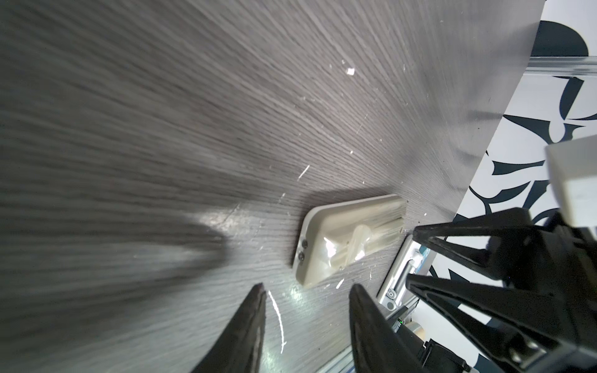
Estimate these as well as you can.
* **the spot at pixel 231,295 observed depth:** 111 mm
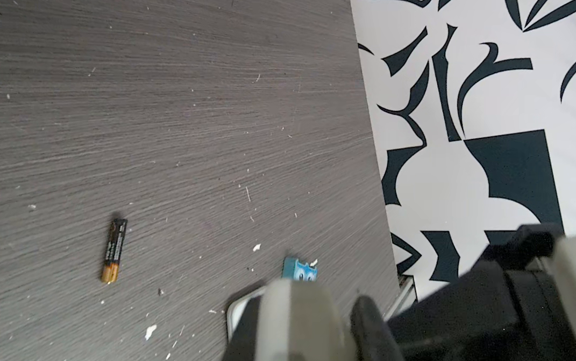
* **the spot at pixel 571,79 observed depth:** 561 mm
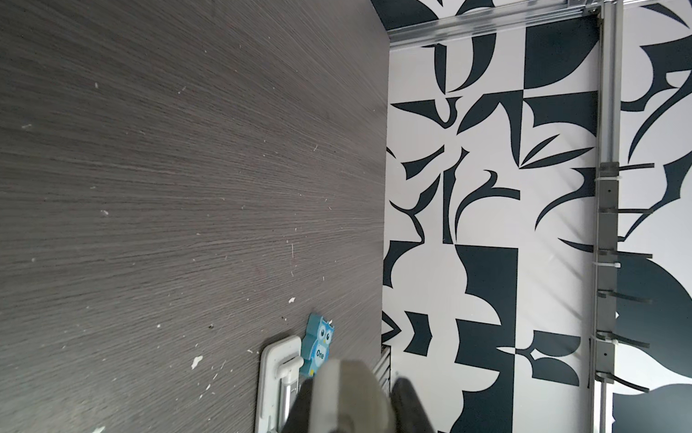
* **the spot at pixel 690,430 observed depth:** 542 mm
